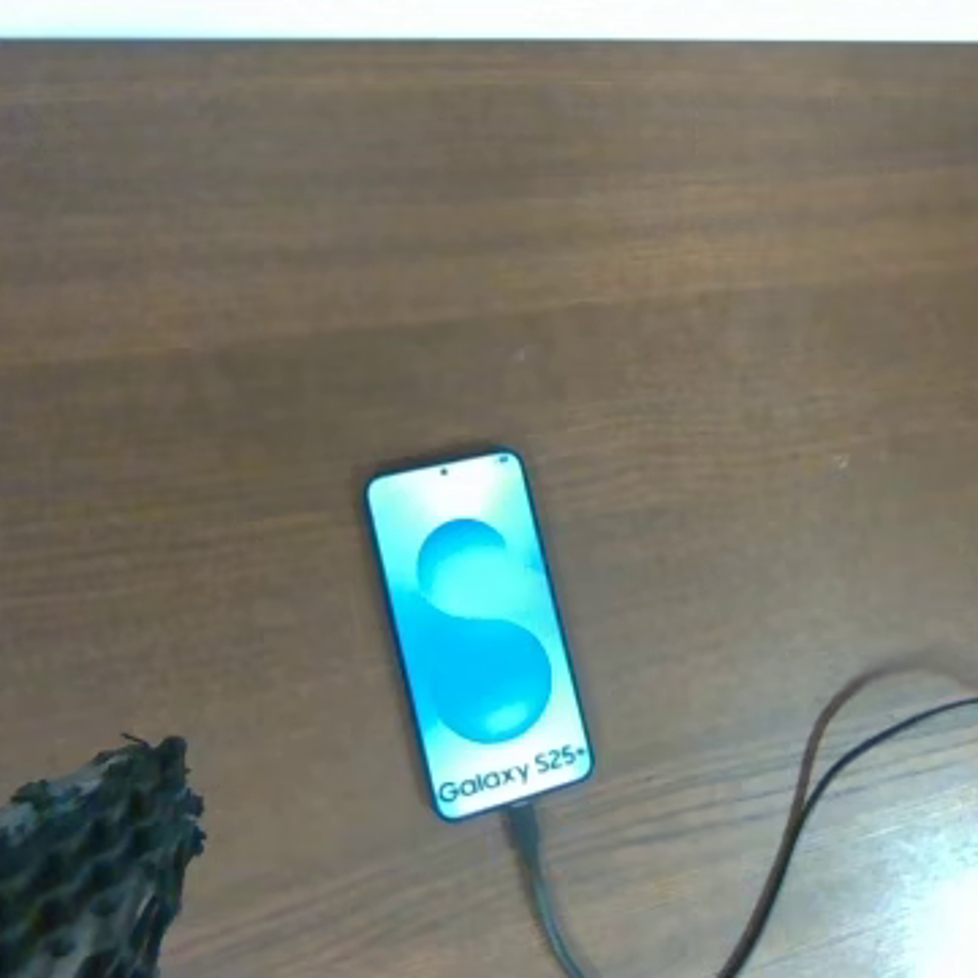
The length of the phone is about 0.157m.
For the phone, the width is 0.074m.
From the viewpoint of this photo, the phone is 0.402m away.
